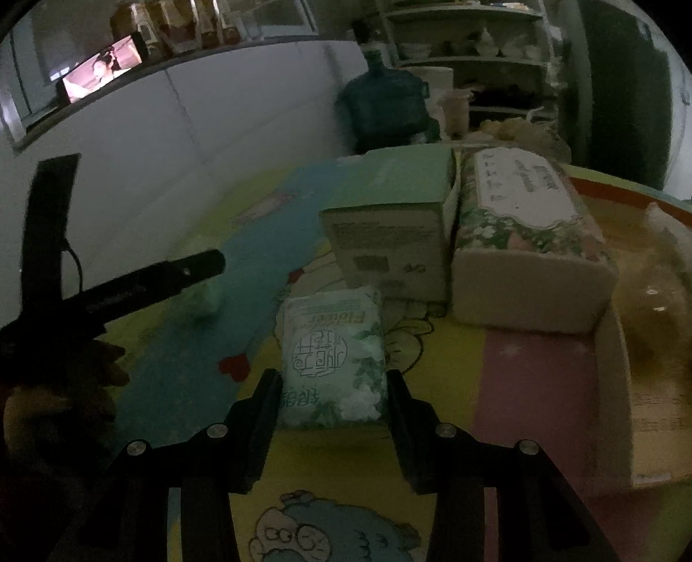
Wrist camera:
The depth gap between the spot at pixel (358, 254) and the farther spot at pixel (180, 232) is 21.5 centimeters.
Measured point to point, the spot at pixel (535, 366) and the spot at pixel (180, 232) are 44.2 centimeters apart.
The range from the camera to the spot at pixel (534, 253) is 9.7 centimeters.
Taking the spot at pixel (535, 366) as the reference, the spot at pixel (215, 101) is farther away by 26.9 centimeters.
